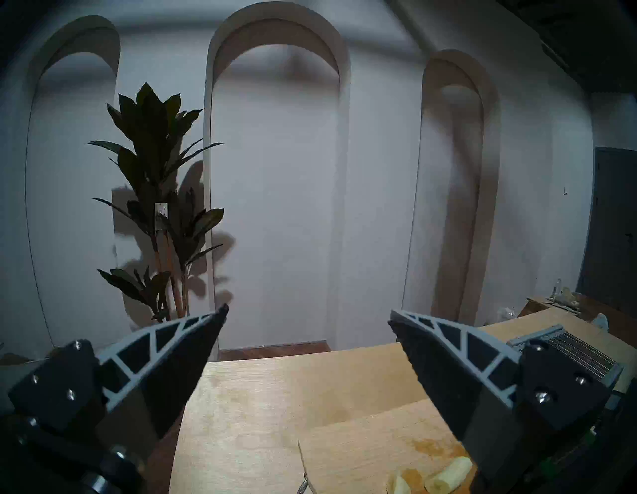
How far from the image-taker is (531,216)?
6.332ft

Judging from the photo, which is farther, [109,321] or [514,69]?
[514,69]

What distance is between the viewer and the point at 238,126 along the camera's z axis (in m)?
1.41

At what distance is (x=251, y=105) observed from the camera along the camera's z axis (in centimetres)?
139.7

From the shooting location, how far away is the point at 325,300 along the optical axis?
5.861 ft

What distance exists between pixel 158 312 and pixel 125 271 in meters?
0.34

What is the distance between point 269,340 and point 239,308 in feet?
1.12

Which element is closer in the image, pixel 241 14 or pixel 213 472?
pixel 213 472

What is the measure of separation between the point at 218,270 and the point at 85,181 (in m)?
0.99

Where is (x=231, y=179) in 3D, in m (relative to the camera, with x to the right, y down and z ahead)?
(-0.504, -0.406, 1.463)

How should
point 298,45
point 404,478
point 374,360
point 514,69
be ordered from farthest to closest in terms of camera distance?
point 514,69 → point 298,45 → point 374,360 → point 404,478

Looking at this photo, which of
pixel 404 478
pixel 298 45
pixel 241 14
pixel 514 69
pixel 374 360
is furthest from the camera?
pixel 514 69

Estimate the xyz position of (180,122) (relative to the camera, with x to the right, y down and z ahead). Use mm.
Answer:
(-561, -522, 949)

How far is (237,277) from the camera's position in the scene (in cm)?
160.1

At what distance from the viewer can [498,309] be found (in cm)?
203.8

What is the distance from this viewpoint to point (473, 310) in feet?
6.50

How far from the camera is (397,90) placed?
1402 mm

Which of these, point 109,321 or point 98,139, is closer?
point 98,139

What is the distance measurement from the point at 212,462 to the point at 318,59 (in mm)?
1886

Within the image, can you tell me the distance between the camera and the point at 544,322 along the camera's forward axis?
643 millimetres

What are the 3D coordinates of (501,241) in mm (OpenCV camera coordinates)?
(1597, -29, 1876)

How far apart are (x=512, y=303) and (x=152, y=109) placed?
305.1cm

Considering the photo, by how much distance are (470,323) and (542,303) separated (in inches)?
24.62
